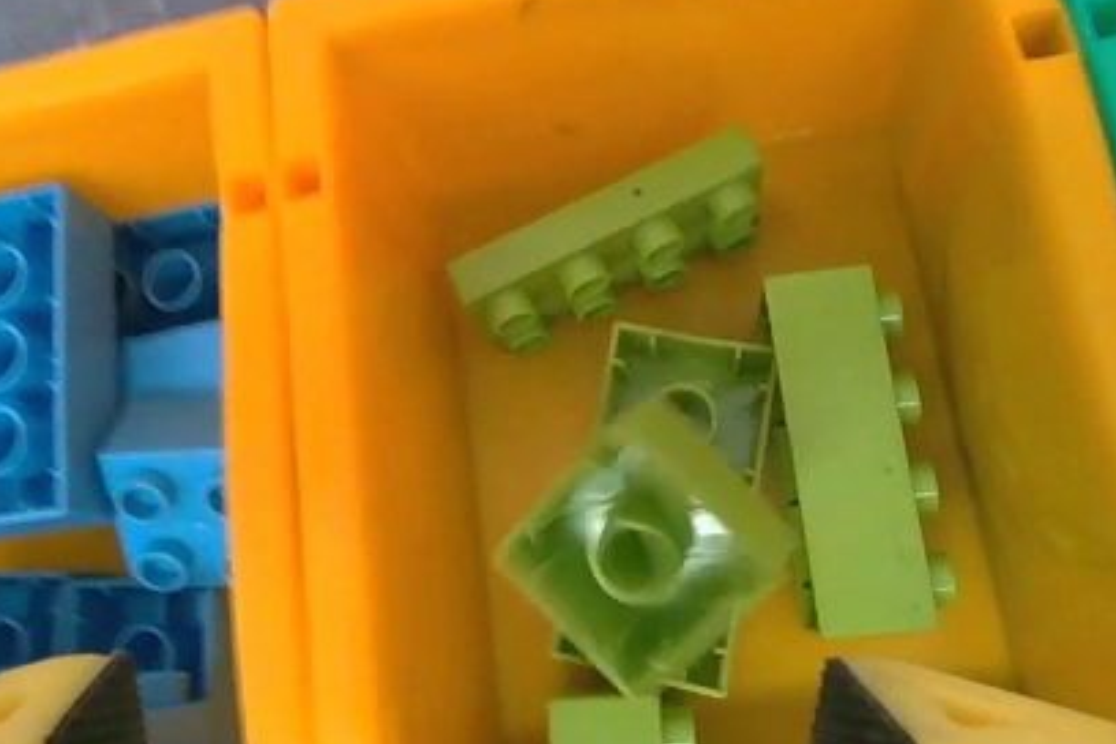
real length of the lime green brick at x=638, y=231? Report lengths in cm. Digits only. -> 6.1
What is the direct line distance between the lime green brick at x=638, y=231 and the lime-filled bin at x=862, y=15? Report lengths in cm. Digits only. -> 5.5
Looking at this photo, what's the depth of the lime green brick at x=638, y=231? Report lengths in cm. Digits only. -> 20.6
